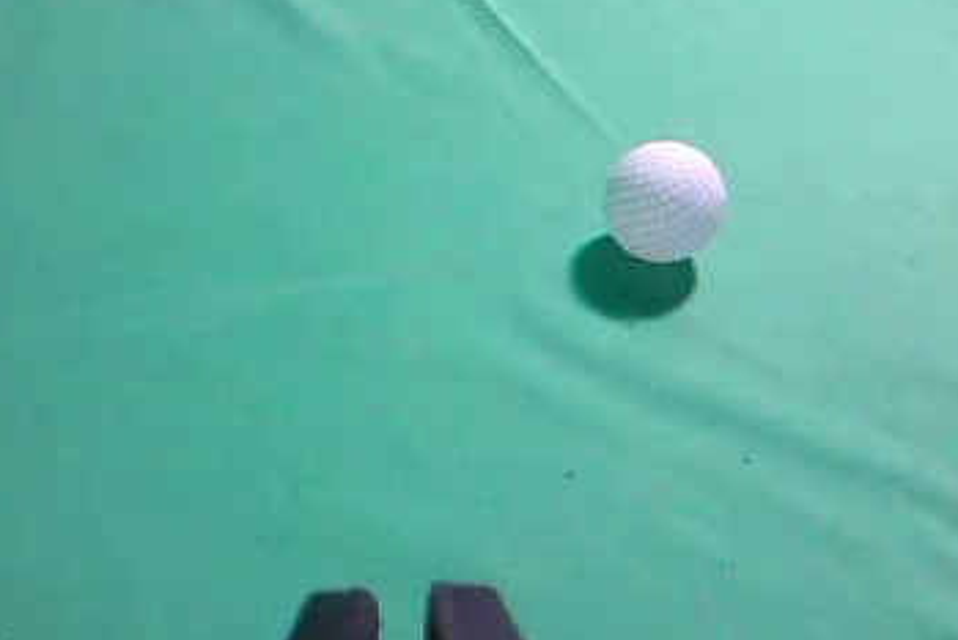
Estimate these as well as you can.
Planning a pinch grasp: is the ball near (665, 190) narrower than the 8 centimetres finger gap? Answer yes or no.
yes
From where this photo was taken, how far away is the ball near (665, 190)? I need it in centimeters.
42.9
